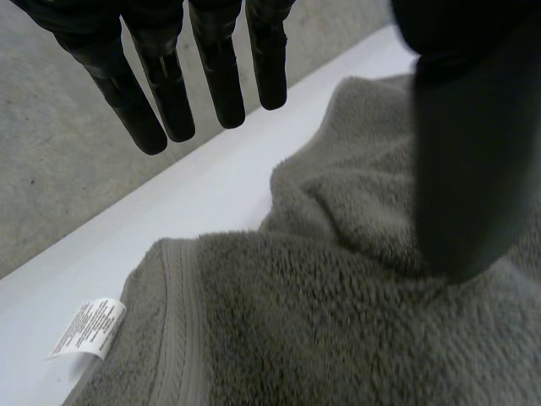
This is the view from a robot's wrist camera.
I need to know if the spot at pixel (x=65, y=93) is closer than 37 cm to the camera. Nope
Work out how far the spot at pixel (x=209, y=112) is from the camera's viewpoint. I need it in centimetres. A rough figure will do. I'd estimate 66 cm.
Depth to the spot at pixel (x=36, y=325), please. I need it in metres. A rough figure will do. Looks like 0.34 m.
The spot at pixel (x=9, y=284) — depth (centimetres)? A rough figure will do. Close to 48 cm.
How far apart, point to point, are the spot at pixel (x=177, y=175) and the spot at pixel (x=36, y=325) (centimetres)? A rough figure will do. About 29 cm apart.
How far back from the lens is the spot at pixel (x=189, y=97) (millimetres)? I'd estimate 633 mm.
